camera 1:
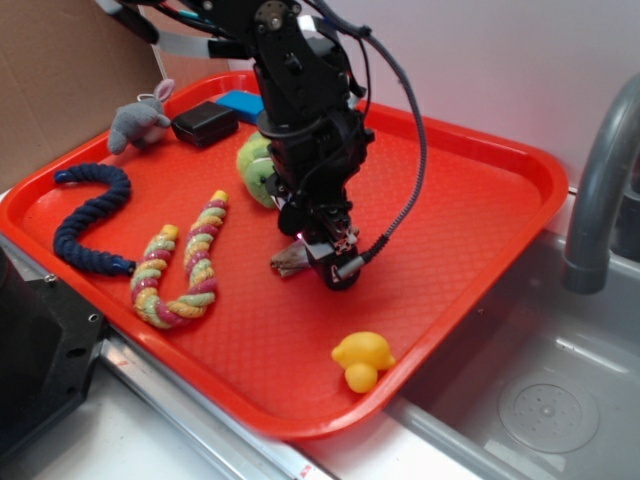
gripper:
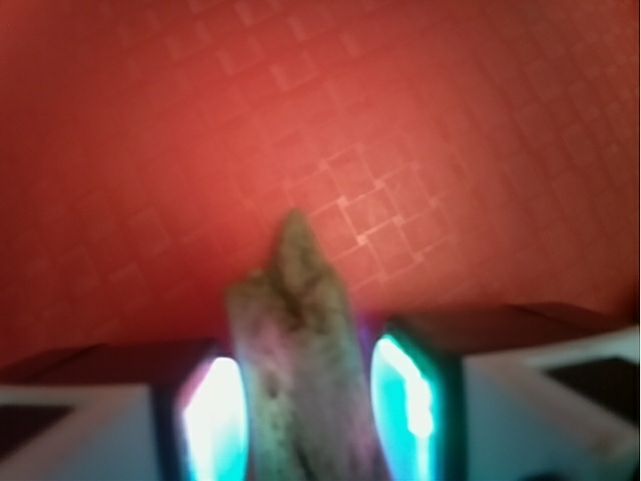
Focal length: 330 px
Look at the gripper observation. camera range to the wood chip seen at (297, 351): 6.1 cm
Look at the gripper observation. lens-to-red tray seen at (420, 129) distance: 6.1 cm
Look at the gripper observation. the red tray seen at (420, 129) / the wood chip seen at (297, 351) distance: 4.7 cm
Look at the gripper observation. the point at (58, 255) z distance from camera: 6.1 cm
